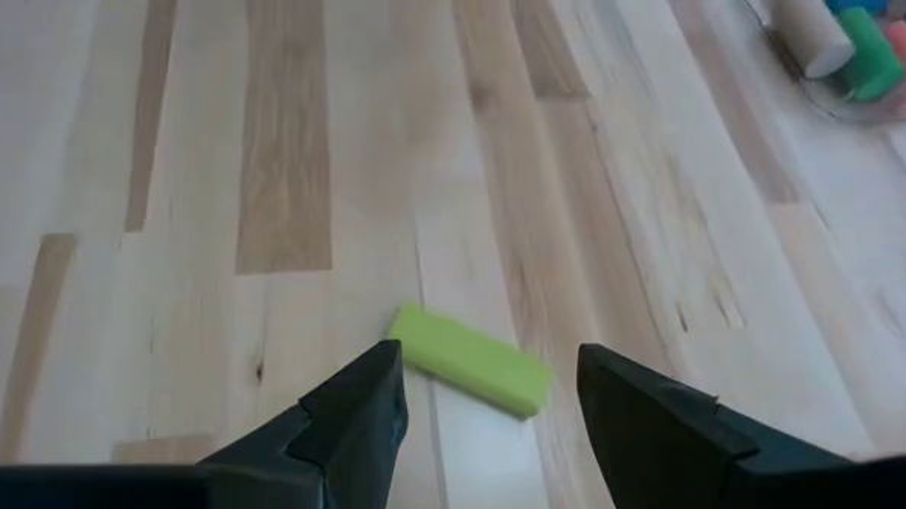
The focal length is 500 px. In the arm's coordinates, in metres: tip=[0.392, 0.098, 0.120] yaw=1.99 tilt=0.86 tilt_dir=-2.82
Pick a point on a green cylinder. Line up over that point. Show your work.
Green cylinder: pixel (874, 70)
Spot straight below the gripper: (440, 453)
Error right in the picture: about 0.297 m
Error up in the picture: about 0.254 m
Picture right, in the arm's axes = (cos(yaw), sin(yaw)) = (cos(1.99), sin(1.99)) = (-0.407, 0.913)
Picture up, in the arm's axes = (-sin(yaw), cos(yaw)) = (-0.913, -0.407)
Move = error right * picture right + error up * picture up = 0.297 * (-0.407, 0.913) + 0.254 * (-0.913, -0.407) = (-0.353, 0.168) m
Goal = tip + move = (0.392, 0.098) + (-0.353, 0.168) = (0.039, 0.266) m
Distance to move = sqrt((-0.353)^2 + 0.168^2) = 0.391 m
Lined up already (within 0.02 m)? 0.391 >= 0.02, so no
